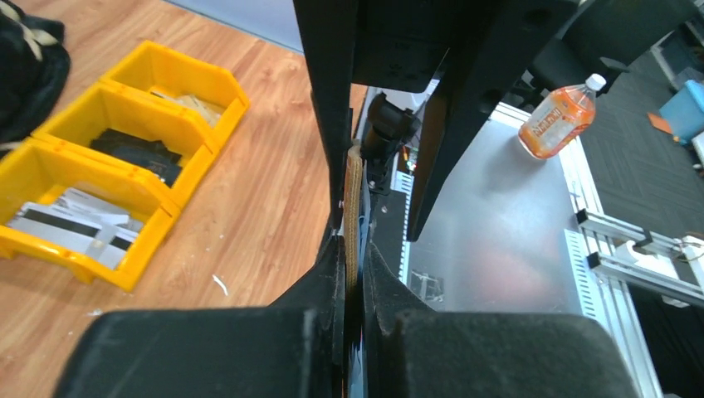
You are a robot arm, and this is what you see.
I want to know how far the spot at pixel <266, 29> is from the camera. Around 85.3 centimetres.
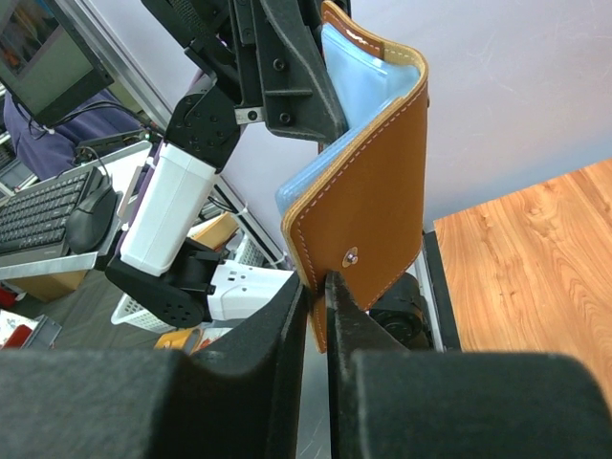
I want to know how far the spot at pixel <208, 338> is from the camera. Around 84.0 centimetres.
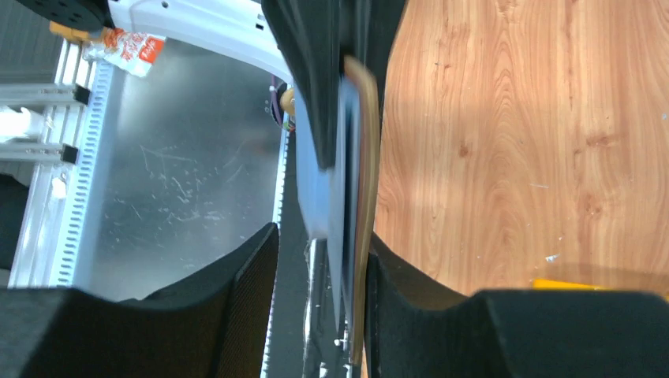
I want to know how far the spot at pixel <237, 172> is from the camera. Around 52.5 centimetres.
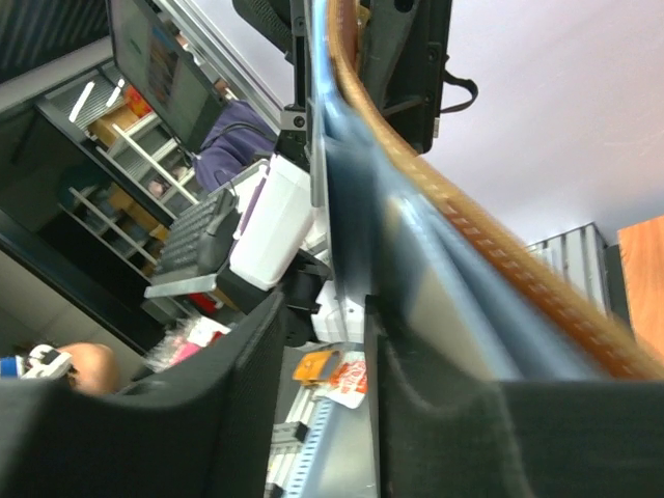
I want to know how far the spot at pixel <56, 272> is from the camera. Around 371.1 centimetres.
